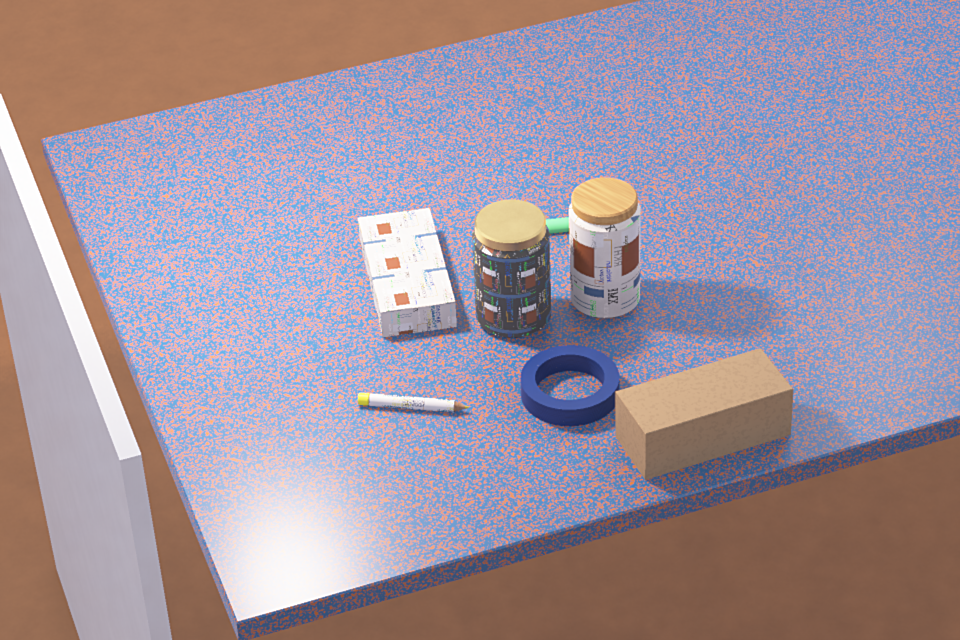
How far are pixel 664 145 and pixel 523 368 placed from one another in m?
0.483

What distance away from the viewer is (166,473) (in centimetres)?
371.4

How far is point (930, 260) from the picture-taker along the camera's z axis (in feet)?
9.351

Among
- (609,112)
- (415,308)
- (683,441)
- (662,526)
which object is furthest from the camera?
(662,526)

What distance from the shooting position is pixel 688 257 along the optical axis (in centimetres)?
287.1

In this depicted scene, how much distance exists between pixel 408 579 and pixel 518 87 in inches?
34.70

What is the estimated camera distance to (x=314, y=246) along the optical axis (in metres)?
2.914

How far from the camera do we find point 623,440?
2.611 m

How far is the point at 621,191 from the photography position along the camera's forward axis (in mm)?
2728

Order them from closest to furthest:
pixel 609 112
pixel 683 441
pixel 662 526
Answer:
pixel 683 441
pixel 609 112
pixel 662 526

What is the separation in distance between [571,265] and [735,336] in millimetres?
200

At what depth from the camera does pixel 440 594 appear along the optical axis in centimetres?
349.6

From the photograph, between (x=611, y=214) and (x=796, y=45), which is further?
(x=796, y=45)

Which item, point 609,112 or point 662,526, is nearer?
point 609,112

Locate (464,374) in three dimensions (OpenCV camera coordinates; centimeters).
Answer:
(-1.7, 6.0, 272.3)

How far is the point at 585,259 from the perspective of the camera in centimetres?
273.8

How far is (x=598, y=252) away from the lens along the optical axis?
107.23 inches

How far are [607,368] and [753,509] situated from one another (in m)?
0.985

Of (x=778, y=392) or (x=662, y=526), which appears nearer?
(x=778, y=392)

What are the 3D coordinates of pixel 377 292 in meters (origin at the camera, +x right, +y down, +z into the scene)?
(-0.116, -0.031, 2.781)

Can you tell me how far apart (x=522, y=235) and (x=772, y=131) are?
0.512 metres

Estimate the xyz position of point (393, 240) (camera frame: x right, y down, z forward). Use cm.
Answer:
(-10.0, -9.2, 285.5)

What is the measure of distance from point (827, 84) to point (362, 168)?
0.607 meters
